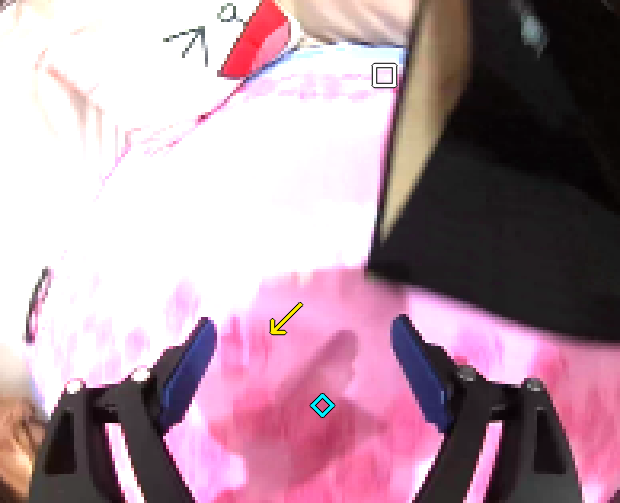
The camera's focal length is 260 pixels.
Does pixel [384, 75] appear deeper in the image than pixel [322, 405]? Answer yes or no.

Yes.

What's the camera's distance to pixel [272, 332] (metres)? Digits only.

0.147

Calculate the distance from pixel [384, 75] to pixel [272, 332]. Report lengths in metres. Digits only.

0.365

